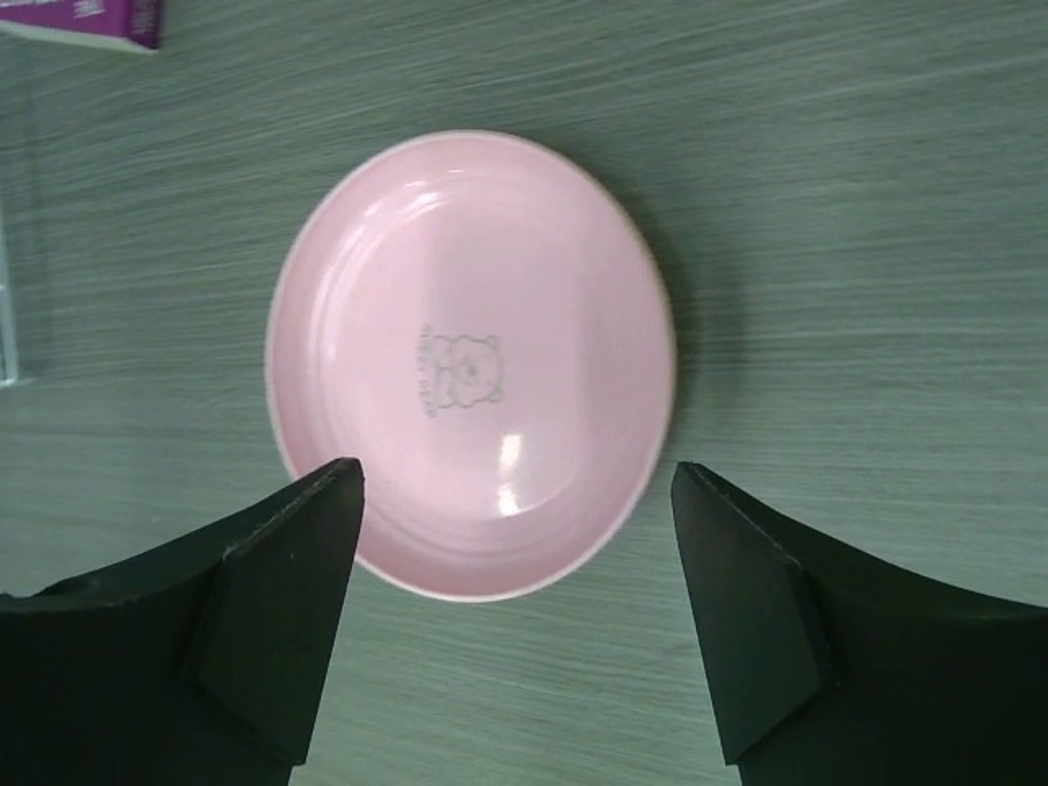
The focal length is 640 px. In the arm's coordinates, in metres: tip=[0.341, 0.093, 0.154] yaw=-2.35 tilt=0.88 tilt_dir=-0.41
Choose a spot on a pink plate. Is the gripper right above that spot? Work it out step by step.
Pink plate: at (470, 328)
Where the gripper would land: (633, 419)
Offset right in the image ~ -0.078 m
Offset up in the image ~ 0.036 m
Image right, in the arm's axes = (cos(yaw), sin(yaw)) = (cos(-2.35), sin(-2.35)) = (-0.703, -0.711)
Image up, in the arm's axes = (-sin(yaw), cos(yaw)) = (0.711, -0.703)
Move = offset right * image right + offset up * image up = -0.078 * (-0.703, -0.711) + 0.036 * (0.711, -0.703) = (0.080, 0.030) m
Goal = tip + move = (0.341, 0.093) + (0.080, 0.030) = (0.421, 0.123) m
Length of the move = sqrt(0.080**2 + 0.030**2) = 0.085 m
Lined up (within 0.02 m)? 0.085 >= 0.02, so no
